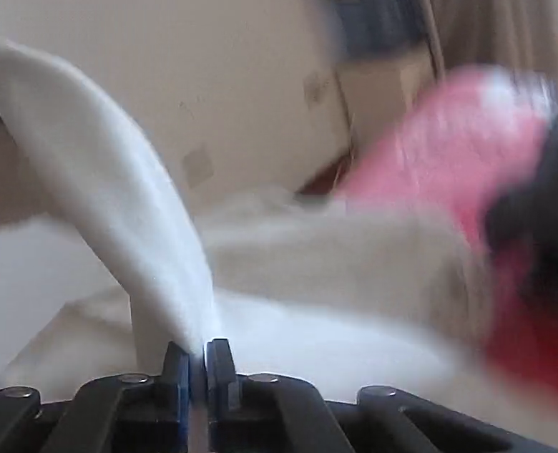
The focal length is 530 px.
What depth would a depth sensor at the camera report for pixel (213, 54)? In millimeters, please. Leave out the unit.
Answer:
1394
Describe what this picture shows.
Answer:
A blurry close-up shows white fabric at a black gripper, with beige and pink-red fabric behind it and a pale wall in the background.
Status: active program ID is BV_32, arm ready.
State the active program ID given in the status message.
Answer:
The active program ID is BV_32.
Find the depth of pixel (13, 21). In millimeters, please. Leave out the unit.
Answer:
991
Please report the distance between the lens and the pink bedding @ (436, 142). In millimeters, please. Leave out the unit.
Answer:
703
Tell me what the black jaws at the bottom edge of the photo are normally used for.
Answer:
They are normally used for gripping and holding objects.
